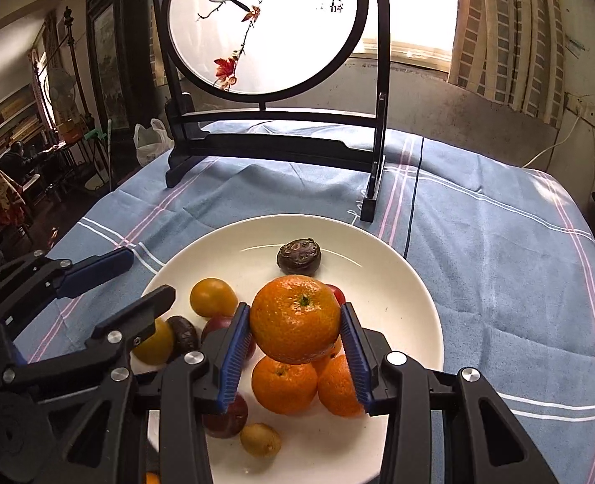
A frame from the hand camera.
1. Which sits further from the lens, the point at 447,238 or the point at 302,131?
The point at 302,131.
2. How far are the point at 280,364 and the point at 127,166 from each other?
1.76 m.
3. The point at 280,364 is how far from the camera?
0.15 m.
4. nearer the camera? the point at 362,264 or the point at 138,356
The point at 138,356.
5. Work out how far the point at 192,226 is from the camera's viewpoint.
0.32 m.
